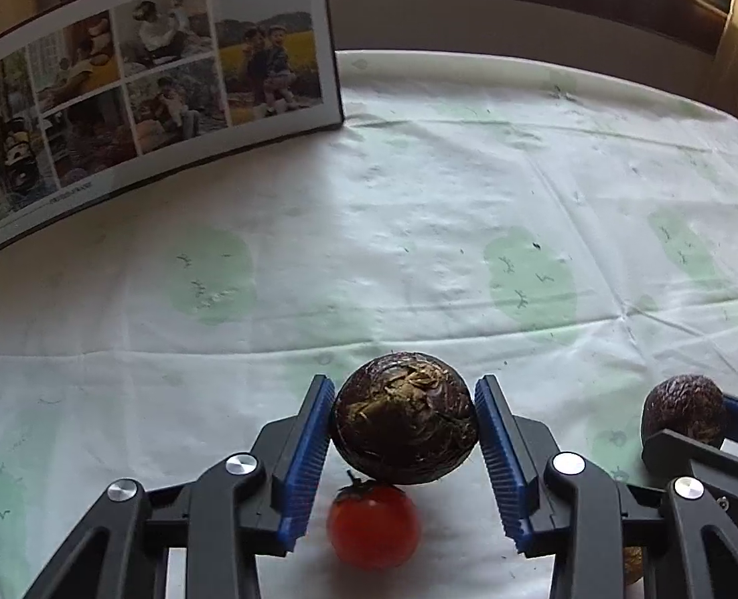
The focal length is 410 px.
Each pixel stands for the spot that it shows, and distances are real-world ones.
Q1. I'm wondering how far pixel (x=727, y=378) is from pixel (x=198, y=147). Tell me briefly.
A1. ~0.338 m

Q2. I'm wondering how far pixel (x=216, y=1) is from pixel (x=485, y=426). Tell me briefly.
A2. ~0.280 m

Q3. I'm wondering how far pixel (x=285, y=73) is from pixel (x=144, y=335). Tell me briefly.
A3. ~0.192 m

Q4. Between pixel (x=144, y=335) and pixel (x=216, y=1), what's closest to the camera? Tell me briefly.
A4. Pixel (x=144, y=335), it seems.

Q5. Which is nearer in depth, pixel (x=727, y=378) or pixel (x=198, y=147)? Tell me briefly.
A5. Going with pixel (x=727, y=378).

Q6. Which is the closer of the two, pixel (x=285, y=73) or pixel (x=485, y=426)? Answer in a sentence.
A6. It's pixel (x=485, y=426).

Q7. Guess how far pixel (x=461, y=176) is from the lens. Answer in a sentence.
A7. The depth is 0.238 m.

